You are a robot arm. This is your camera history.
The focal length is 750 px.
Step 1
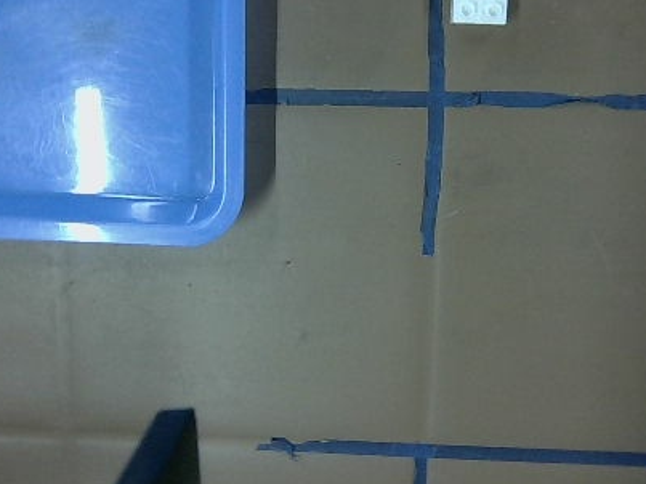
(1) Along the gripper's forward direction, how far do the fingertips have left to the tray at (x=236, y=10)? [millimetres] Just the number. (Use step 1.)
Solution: 287
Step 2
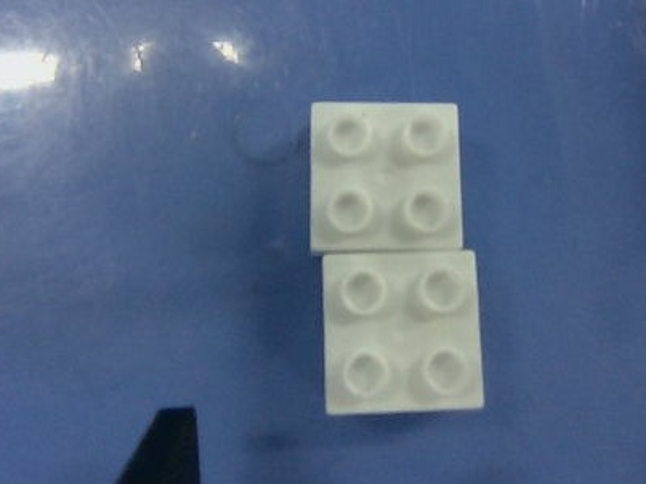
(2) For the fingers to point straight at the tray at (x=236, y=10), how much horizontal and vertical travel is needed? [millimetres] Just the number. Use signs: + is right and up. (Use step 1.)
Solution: -88, 110
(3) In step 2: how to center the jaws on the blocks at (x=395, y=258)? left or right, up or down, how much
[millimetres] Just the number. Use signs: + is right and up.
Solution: -6, 37
